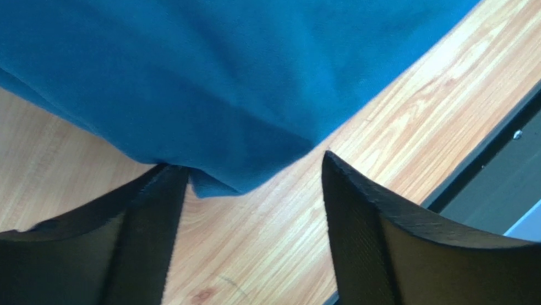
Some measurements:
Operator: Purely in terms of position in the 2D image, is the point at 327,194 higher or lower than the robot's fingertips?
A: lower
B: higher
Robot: A
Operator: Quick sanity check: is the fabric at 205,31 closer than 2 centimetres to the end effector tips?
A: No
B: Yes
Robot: A
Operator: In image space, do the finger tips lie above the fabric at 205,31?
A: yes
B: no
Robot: B
